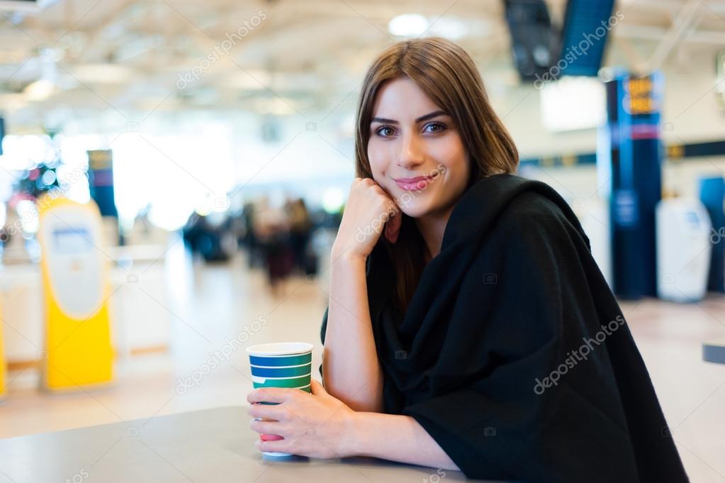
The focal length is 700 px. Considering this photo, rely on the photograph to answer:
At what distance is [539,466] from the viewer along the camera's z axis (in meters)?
1.07

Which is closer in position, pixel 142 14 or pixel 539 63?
pixel 539 63

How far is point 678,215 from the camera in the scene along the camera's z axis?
8000mm

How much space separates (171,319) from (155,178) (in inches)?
607

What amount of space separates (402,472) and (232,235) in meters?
20.5

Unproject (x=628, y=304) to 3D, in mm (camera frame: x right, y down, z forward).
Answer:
(3048, 723, 8031)

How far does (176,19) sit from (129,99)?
8.25m

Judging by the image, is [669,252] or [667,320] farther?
[669,252]

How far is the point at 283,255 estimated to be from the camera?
36.1 ft

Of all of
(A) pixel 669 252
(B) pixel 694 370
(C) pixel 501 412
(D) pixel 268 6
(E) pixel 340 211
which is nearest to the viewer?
(C) pixel 501 412

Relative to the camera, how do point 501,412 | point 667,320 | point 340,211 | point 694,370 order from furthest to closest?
point 340,211 → point 667,320 → point 694,370 → point 501,412

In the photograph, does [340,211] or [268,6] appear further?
[340,211]

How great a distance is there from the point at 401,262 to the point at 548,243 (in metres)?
0.46

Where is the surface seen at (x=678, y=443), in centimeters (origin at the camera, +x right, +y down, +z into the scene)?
(142, 91, 316)

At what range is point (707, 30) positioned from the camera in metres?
14.4

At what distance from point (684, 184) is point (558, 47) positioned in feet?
30.0

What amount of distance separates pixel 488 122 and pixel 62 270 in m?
4.55

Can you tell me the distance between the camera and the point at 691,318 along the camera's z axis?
6820mm

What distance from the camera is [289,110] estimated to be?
22156mm

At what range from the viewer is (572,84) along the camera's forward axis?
15.3 meters

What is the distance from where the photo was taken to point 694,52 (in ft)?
49.8

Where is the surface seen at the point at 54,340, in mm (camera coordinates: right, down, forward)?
(-2258, 723, 5141)

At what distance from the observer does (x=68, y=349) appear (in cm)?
516
